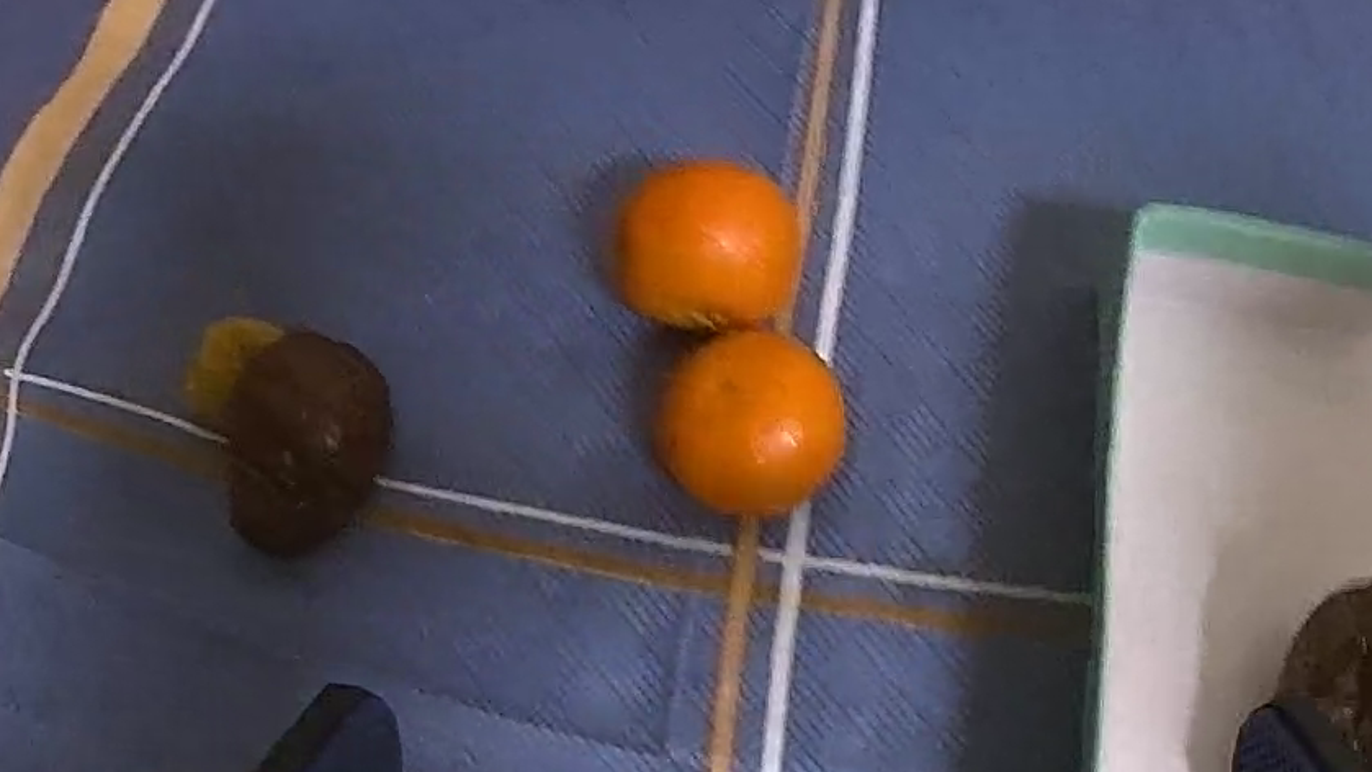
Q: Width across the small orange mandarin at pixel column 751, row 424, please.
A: around 3.5 cm
